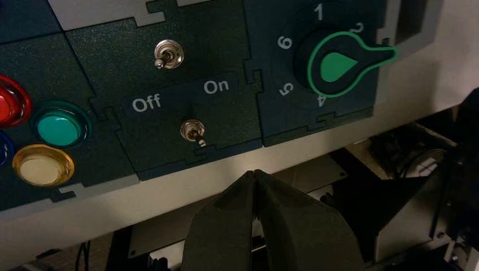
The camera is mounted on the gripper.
- bottom switch in view: YES
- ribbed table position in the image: Not in this picture
